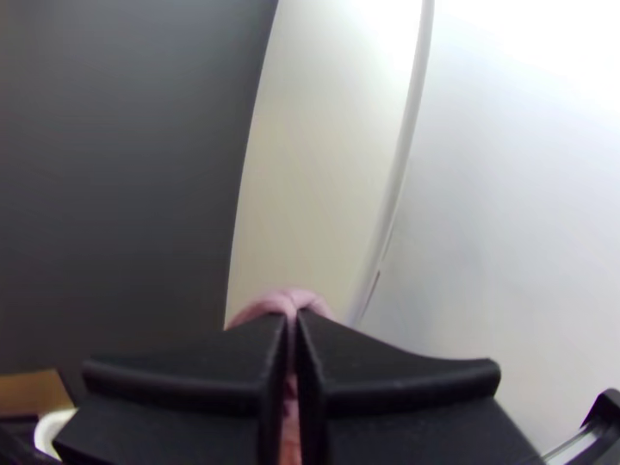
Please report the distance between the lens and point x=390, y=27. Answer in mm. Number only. 548
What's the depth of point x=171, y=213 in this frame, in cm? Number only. 82.7
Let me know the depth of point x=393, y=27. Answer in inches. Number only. 21.4
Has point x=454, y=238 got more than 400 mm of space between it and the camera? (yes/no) yes
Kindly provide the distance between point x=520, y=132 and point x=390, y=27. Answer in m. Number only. 0.372
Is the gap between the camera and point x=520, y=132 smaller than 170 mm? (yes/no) no
